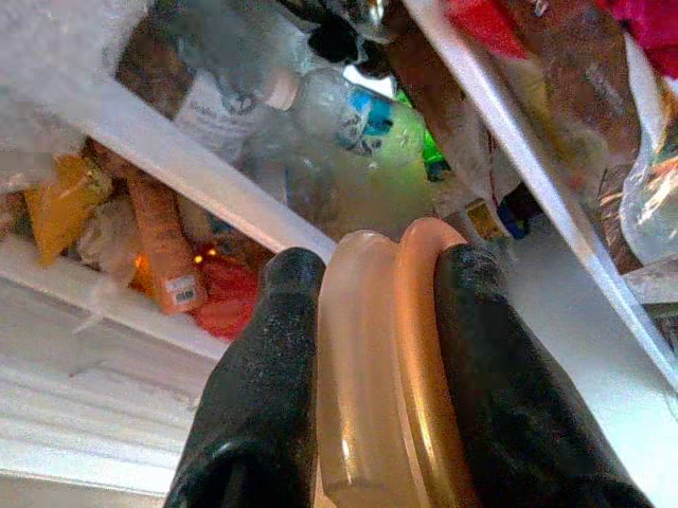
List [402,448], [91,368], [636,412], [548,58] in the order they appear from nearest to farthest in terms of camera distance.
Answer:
[402,448], [548,58], [636,412], [91,368]

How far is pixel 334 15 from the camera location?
0.407 m

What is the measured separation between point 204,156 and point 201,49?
9.9cm

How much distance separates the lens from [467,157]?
43.9 cm

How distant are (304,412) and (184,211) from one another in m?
0.413

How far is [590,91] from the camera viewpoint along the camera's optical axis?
17.3cm

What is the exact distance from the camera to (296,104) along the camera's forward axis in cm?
34.2

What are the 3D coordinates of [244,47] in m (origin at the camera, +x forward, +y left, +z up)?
(0.317, 0.073, 0.151)

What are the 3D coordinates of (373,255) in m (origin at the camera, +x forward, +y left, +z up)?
(0.096, -0.007, -0.001)

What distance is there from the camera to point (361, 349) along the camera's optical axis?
0.253ft

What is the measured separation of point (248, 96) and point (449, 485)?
330 millimetres

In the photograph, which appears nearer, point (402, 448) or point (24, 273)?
point (402, 448)

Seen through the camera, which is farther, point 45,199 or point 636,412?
point 636,412

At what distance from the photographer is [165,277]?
0.422 m

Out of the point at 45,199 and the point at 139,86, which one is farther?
the point at 45,199

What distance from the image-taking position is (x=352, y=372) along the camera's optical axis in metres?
0.075

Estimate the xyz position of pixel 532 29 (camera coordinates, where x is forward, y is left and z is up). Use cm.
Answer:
(16.1, -7.0, 8.3)

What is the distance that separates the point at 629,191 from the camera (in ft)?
0.667

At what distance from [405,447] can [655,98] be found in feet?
0.615

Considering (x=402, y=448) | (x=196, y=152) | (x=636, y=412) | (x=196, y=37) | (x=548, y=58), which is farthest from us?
(x=636, y=412)

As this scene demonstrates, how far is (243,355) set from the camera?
66 mm

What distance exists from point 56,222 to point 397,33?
14.14 inches

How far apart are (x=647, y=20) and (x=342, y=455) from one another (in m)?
0.209
